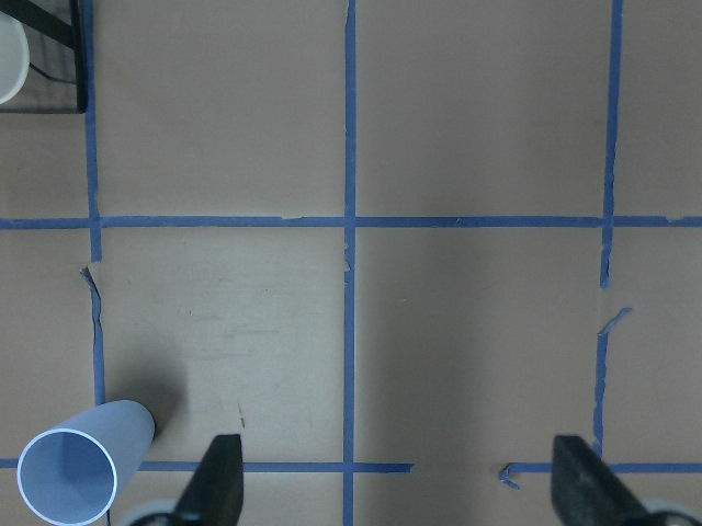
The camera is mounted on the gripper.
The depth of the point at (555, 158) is 47.2 centimetres.
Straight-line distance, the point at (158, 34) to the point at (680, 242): 52.3 centimetres.
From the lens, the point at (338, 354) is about 48.9 centimetres away.
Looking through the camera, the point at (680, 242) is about 47.7 centimetres away.
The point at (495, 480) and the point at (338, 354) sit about 19.8 centimetres from each other.
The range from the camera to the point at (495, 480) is 49.7 centimetres.
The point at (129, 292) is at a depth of 48.6 centimetres.
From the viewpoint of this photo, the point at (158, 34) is 46.7 centimetres away.
